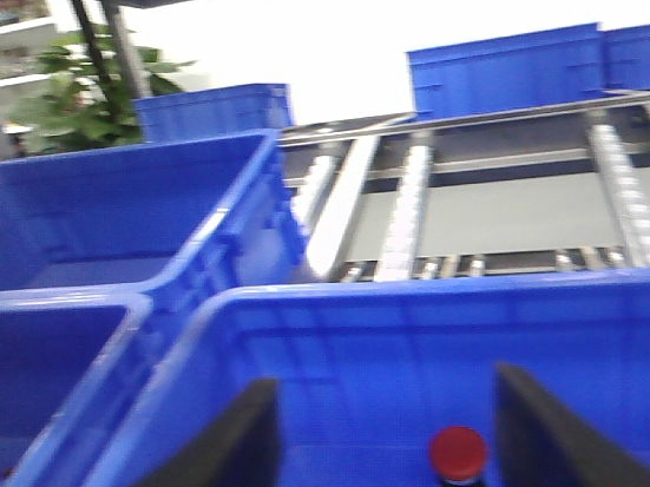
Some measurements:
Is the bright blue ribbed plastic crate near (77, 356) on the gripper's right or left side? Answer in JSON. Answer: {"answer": "left"}
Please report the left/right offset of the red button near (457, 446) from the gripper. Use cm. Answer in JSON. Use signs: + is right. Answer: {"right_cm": 5.0}
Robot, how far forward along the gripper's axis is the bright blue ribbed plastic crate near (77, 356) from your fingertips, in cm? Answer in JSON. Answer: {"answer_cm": 32.2}
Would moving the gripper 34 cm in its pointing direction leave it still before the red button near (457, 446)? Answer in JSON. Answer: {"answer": false}
